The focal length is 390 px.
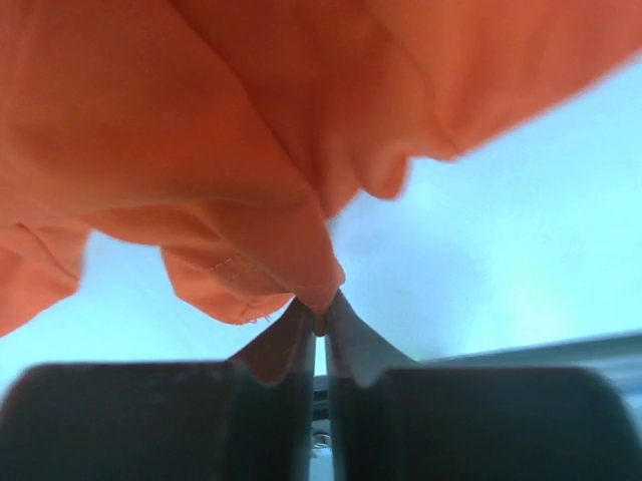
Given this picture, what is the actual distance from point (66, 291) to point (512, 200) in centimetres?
18.7

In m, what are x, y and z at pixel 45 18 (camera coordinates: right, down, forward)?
(-0.064, -0.053, 0.090)

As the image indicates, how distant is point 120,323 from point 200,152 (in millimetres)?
125

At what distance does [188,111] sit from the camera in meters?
0.106

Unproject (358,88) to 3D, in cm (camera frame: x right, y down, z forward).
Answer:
(1.0, -4.5, 11.2)

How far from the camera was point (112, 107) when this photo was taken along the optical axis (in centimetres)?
10.2

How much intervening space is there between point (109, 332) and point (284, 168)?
14.3 cm

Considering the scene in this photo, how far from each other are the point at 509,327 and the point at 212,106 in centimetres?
20.4

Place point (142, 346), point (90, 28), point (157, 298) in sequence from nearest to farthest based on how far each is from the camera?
point (90, 28) < point (157, 298) < point (142, 346)

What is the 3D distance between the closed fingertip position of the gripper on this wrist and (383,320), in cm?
7.4

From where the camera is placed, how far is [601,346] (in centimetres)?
25.9

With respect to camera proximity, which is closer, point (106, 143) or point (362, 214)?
point (106, 143)

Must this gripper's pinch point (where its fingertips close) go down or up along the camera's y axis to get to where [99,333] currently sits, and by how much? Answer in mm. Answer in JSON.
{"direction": "down", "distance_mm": 27}

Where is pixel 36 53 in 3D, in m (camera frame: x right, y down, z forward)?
(-0.069, -0.047, 0.094)

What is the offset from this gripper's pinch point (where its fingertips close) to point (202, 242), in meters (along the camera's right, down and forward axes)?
(-0.039, -0.019, -0.017)

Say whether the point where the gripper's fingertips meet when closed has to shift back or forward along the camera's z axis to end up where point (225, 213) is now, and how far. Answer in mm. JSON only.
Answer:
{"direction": "back", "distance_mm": 28}

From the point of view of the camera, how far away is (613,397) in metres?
0.032

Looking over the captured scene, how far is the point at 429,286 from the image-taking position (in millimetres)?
191

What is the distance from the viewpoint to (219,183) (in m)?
0.113

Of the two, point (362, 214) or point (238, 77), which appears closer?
point (238, 77)

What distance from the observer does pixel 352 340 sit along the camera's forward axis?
0.089 meters

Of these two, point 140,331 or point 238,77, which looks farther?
point 140,331

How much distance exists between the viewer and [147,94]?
101 mm

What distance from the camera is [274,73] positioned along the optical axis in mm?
111

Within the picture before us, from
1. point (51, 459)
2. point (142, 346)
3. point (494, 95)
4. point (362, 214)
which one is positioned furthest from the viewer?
point (142, 346)

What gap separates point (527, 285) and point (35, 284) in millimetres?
225

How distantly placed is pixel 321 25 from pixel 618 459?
107 mm
